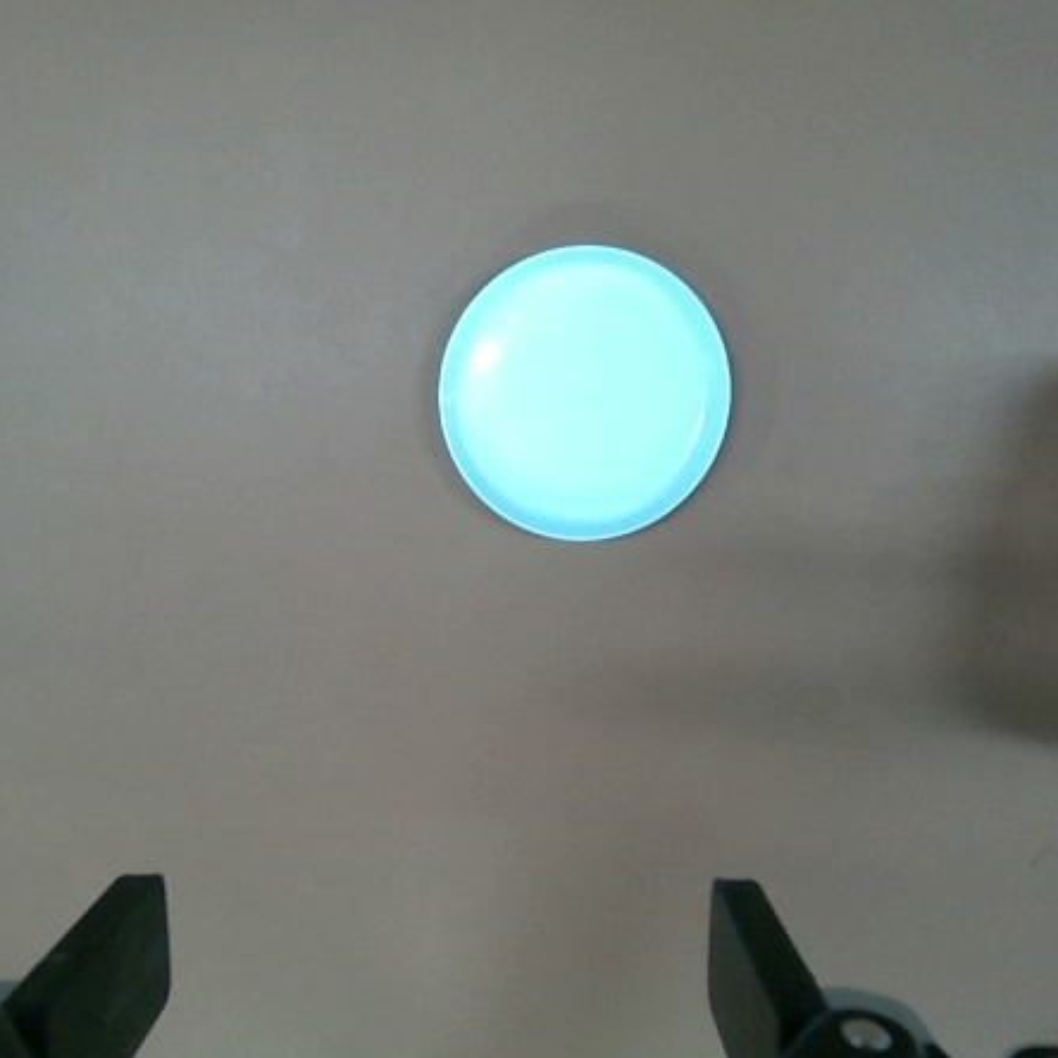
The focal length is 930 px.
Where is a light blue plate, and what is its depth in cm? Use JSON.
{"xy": [587, 380], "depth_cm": 60.0}
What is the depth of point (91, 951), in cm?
12.4
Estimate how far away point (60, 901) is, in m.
0.694
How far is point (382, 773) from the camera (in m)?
0.661
